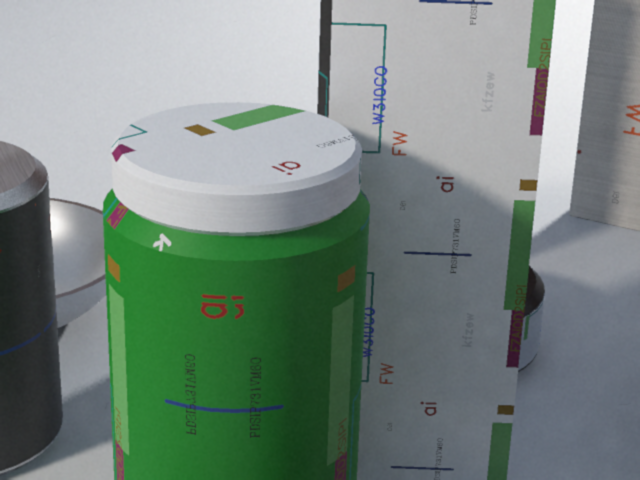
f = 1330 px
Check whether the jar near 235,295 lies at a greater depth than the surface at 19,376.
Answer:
No.
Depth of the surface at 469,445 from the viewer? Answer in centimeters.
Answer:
47.5
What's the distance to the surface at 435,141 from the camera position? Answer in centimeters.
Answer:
42.7
